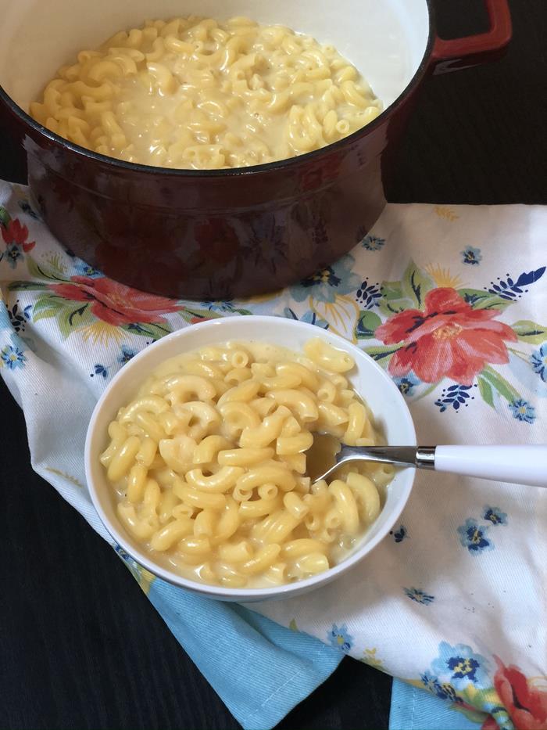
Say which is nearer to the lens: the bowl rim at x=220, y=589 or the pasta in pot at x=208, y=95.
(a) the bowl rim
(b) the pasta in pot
a

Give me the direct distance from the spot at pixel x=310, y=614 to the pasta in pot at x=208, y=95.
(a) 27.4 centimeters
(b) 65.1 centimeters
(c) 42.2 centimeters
a

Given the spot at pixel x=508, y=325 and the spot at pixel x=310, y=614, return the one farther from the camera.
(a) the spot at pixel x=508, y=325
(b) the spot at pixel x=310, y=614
a

